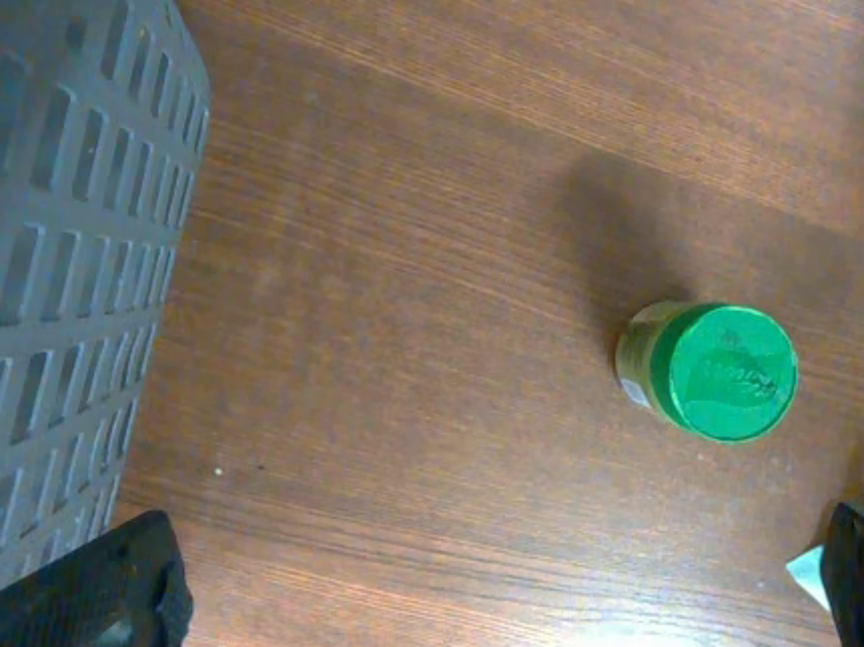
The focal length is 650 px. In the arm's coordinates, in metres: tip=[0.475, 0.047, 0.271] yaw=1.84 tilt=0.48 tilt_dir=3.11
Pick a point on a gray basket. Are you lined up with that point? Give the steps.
Gray basket: pixel (39, 89)
Where the gripper would land: (430, 374)
Offset right in the picture ≈ -0.106 m
Offset up in the picture ≈ 0.088 m
Picture right, in the arm's axes = (cos(yaw), sin(yaw)) = (cos(1.84), sin(1.84)) = (-0.266, 0.964)
Picture up, in the arm's axes = (-sin(yaw), cos(yaw)) = (-0.964, -0.266)
Move = offset right · picture right + offset up · picture up = -0.106 · (-0.266, 0.964) + 0.088 · (-0.964, -0.266) = (-0.057, -0.126) m
Goal = tip + move = (0.475, 0.047) + (-0.057, -0.126) = (0.418, -0.079) m
Distance to move = √((-0.057)² + (-0.126)²) = 0.138 m
Lined up (within 0.02 m)? 0.138 ≥ 0.02, so no
